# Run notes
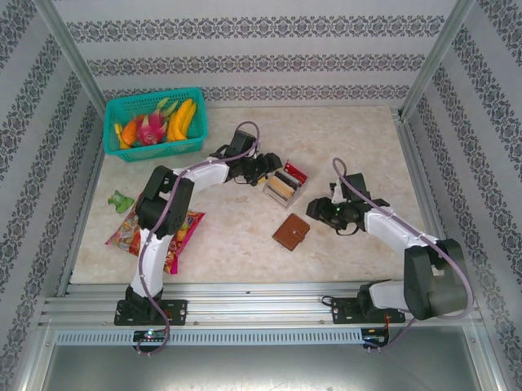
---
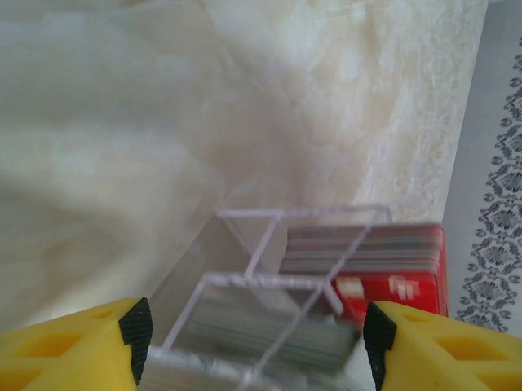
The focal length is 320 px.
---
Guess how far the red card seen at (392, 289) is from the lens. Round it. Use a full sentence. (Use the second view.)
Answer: In camera coordinates, the red card seen at (392, 289) has a depth of 10 centimetres.
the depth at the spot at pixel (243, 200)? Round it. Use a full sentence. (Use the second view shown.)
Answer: Measured from the camera, the spot at pixel (243, 200) is 15 centimetres away.
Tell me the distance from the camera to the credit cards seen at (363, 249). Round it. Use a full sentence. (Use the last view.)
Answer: The image puts the credit cards seen at (363, 249) at a depth of 11 centimetres.
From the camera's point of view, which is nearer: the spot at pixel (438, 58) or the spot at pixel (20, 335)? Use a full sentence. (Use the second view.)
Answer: Out of the spot at pixel (438, 58) and the spot at pixel (20, 335), closest to the camera is the spot at pixel (20, 335).
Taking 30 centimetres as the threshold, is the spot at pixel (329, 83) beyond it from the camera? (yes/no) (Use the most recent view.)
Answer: no
